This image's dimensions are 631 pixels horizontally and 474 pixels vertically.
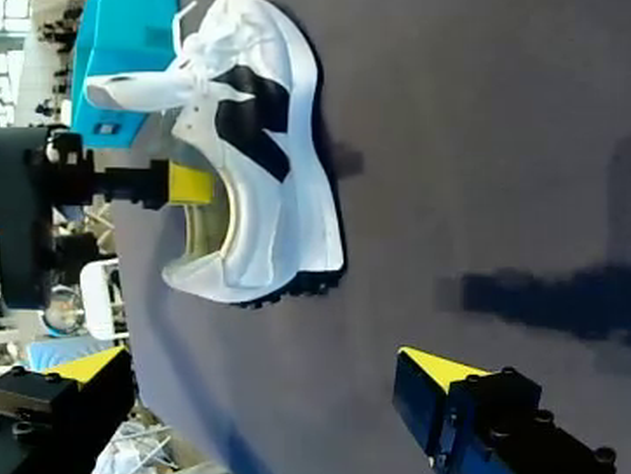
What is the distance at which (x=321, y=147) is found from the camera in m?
0.289

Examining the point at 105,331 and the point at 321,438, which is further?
the point at 105,331

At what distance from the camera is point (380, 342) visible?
25.8 centimetres

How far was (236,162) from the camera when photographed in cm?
23.5

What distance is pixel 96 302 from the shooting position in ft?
5.626

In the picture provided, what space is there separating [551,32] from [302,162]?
199mm

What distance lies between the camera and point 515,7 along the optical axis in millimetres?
157

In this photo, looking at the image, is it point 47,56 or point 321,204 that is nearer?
point 321,204

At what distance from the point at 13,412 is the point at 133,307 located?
2.786 ft

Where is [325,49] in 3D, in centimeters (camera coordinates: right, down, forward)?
(1.2, -15.3, 27.3)

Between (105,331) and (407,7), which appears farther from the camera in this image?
(105,331)

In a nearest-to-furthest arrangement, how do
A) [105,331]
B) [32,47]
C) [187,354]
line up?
1. [187,354]
2. [105,331]
3. [32,47]

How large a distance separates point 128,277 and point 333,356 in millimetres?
712

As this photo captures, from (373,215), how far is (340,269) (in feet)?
0.176

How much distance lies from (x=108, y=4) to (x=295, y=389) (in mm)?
588

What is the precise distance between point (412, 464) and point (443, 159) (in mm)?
219

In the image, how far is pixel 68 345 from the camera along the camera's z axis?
251.9 cm

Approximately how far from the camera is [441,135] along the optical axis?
0.687 feet

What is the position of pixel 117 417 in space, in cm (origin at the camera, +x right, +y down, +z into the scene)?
(-5.7, 5.6, 8.9)

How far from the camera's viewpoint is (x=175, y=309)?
0.570m

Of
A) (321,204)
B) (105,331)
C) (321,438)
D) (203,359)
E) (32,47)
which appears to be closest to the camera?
(321,204)

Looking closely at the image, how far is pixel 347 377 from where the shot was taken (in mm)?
284

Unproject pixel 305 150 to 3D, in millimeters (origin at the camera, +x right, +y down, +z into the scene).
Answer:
(-7, -67, 279)
